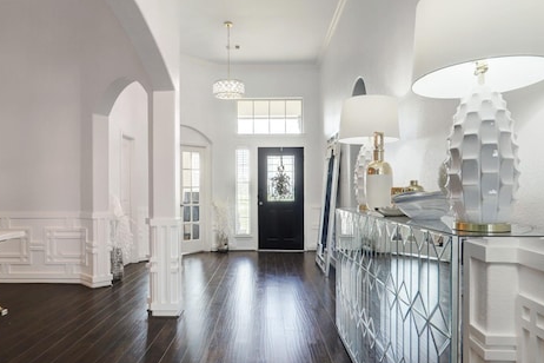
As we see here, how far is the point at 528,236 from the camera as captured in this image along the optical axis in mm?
1072

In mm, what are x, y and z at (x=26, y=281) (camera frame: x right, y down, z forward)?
(-3159, 1279, 4529)

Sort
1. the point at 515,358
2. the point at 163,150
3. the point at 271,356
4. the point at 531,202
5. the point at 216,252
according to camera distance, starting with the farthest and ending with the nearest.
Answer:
the point at 216,252, the point at 163,150, the point at 271,356, the point at 531,202, the point at 515,358

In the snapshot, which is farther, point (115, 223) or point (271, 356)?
point (115, 223)

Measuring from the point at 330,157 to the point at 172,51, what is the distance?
3.15 m

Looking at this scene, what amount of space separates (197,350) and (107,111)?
3.23m

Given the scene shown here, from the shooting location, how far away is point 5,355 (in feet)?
8.19

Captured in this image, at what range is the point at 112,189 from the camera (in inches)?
199

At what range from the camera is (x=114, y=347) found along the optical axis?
8.79ft

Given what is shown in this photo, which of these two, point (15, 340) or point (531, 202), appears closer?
point (531, 202)

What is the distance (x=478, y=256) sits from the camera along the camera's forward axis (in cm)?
109

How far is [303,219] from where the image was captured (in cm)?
740

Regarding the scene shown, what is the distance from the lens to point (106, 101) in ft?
14.7

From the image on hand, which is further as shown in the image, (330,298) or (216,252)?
(216,252)

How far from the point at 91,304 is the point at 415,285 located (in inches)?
133

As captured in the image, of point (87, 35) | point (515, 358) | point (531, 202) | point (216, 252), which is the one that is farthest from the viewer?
point (216, 252)

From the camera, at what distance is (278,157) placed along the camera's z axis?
24.6ft

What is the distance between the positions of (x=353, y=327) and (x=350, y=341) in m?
0.17

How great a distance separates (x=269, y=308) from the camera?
362 cm

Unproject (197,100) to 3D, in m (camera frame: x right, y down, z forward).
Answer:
(-1.46, -1.55, 7.16)

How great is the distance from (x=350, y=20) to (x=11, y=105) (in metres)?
4.42

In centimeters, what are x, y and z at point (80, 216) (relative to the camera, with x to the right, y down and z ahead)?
(-246, 45, 460)

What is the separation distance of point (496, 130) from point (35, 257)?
16.9 ft
